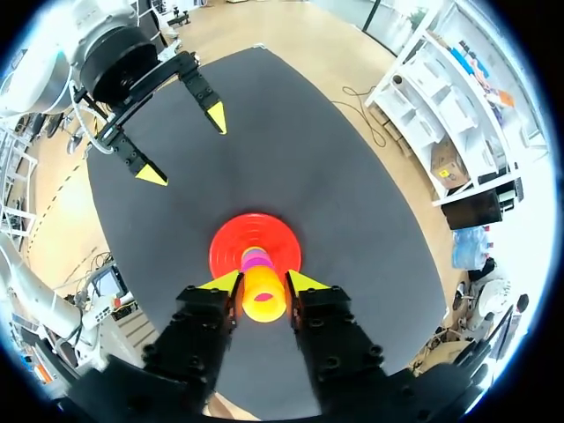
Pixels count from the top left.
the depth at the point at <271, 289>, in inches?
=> 3.9 in
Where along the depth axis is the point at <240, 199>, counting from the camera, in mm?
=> 358 mm
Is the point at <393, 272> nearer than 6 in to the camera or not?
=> no
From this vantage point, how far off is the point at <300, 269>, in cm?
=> 34.4 cm
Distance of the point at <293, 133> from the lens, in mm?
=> 392 mm
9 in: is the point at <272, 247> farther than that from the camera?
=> yes
